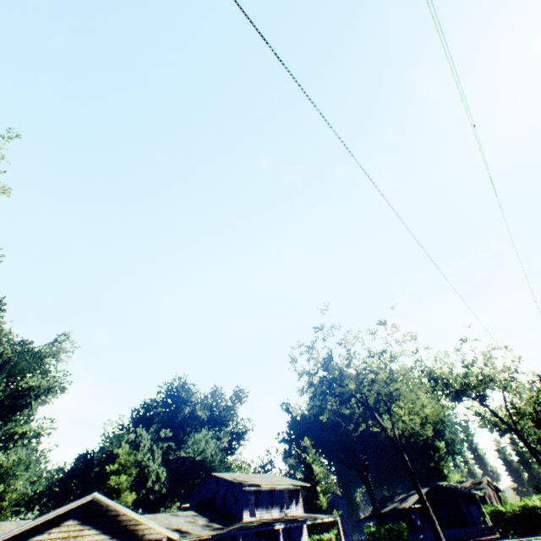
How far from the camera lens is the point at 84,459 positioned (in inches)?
1740

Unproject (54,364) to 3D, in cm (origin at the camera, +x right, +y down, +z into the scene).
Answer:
(-3635, 1586, 4553)

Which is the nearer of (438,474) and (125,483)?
(125,483)

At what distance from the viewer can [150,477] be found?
130ft

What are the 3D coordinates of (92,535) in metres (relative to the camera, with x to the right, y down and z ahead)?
(-9.76, 14.53, 14.84)

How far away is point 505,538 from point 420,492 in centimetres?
1822

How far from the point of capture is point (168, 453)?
45.0m

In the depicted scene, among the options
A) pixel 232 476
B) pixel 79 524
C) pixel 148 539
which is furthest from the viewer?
pixel 232 476

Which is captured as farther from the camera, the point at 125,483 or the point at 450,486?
the point at 450,486

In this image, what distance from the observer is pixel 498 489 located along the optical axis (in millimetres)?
50500

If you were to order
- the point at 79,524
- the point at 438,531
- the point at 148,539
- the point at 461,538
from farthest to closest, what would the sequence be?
the point at 461,538, the point at 438,531, the point at 148,539, the point at 79,524

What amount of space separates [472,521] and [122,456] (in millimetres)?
55826

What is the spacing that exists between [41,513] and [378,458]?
256 ft

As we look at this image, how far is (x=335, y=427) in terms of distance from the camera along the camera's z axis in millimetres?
75688

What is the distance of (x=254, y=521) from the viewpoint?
2772 cm

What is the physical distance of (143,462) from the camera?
132 ft

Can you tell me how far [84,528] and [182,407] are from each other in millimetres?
41884

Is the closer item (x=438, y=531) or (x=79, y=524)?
(x=79, y=524)

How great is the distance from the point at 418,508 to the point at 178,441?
1764 inches

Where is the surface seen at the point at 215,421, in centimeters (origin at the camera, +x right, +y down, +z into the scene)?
(-1046, 2895, 5191)

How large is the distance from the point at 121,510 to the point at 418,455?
246ft

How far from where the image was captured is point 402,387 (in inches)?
1161

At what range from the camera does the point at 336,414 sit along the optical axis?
72688 mm
